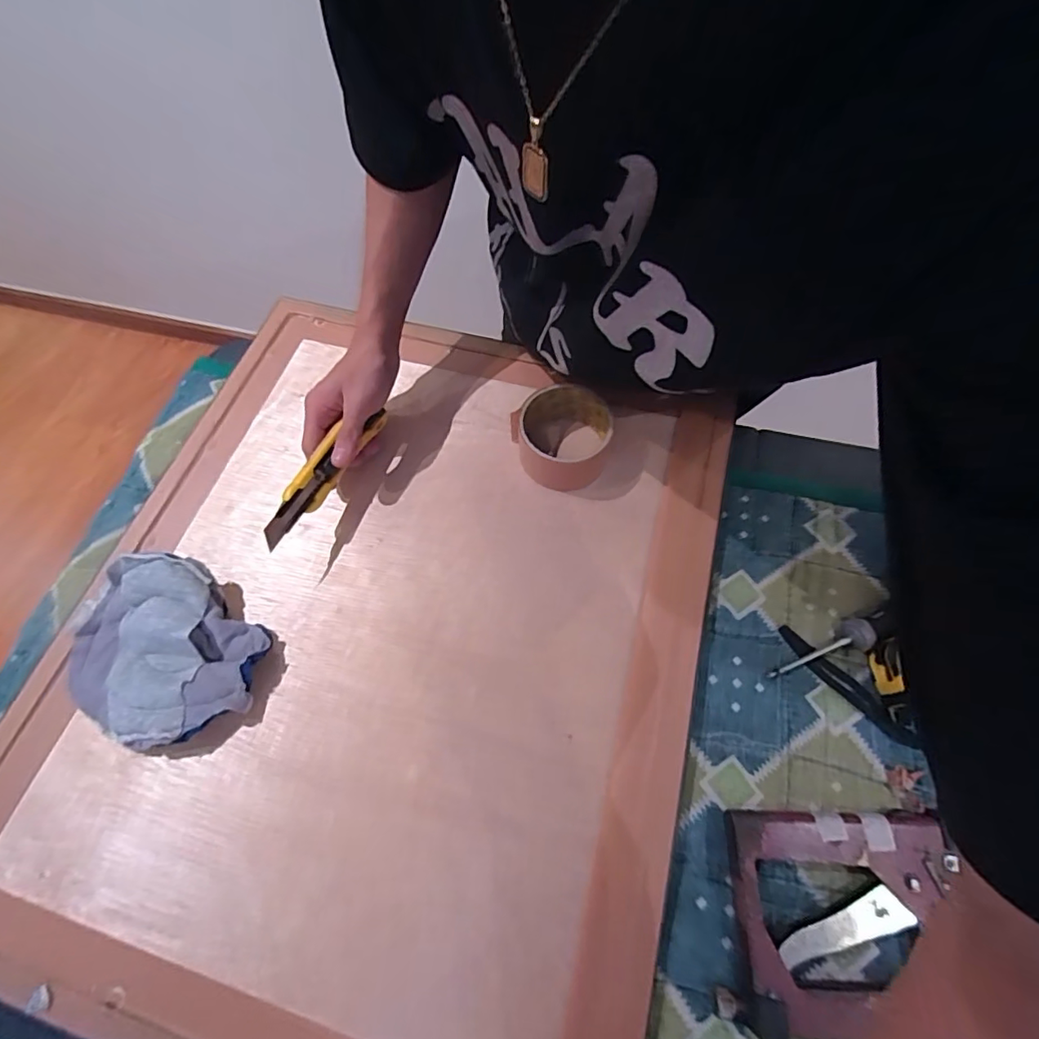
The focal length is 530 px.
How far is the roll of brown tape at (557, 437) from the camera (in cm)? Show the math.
Edges: (565, 383), (565, 491)
Real size across the view ~ 9.9 cm
Size in the image = 491 - 383 = 108 px
Distance = focal length * real size / size in the image = 530 * 9.9 / 108 = 48.6 cm
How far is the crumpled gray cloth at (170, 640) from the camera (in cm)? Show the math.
Edges: (70, 649), (270, 649)
Real size across the view ~ 15.3 cm
Size in the image = 270 - 70 = 200 px
Distance = focal length * real size / size in the image = 530 * 15.3 / 200 = 40.5 cm
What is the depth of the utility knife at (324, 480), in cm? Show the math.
Edges: (383, 408), (269, 552)
Real size across the view ~ 15.8 cm
Size in the image = sqrt((383 - 269)**2 + (552 - 408)**2) = 184 px
Distance = focal length * real size / size in the image = 530 * 15.8 / 184 = 45.5 cm
